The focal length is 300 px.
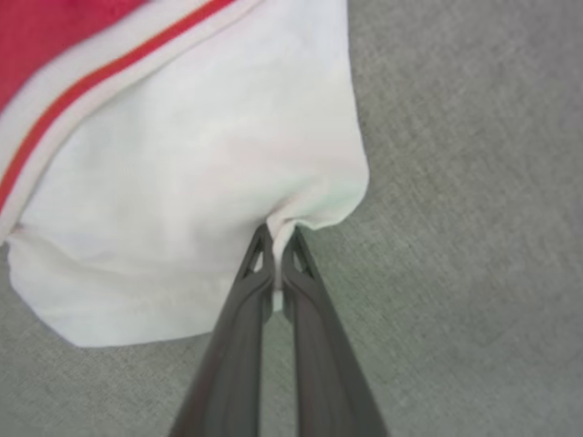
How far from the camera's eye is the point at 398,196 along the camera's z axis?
0.11 m

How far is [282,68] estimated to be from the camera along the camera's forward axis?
94 mm

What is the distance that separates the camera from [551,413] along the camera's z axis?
0.14 m

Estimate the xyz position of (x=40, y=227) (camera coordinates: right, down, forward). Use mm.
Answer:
(-89, 3, 98)

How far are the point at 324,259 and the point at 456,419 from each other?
0.325 feet

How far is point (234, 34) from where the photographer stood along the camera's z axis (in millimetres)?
89

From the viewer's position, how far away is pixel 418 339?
121 millimetres

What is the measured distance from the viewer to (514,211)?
0.12 metres

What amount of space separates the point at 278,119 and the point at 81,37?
0.07 metres

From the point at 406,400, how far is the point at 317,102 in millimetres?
125

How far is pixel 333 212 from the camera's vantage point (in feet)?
0.35

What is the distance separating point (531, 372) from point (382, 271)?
0.09m

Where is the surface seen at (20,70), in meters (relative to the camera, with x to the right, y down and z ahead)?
(-0.087, -0.048, 0.086)

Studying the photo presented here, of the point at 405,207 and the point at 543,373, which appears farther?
the point at 543,373

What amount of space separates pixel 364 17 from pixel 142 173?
90mm

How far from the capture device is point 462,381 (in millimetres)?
128

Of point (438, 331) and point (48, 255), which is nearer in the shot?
point (48, 255)

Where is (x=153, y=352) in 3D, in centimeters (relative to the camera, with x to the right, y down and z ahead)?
(-5.5, 5.3, 11.4)

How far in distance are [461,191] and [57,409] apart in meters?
0.19

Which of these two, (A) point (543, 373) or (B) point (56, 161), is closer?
(B) point (56, 161)

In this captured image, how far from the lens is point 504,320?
124 millimetres
